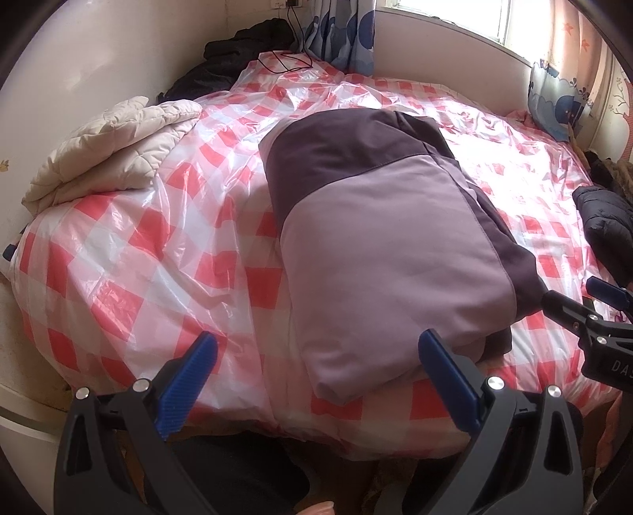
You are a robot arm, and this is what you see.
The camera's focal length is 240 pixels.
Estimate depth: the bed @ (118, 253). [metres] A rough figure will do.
About 0.29 metres.

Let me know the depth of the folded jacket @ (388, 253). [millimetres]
About 229 millimetres.

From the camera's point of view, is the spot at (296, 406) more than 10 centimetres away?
Yes.

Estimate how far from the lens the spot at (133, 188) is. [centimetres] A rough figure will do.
About 35 centimetres.

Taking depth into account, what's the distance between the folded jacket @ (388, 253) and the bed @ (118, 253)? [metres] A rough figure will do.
About 0.37 metres.

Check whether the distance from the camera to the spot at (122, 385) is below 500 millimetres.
Yes.

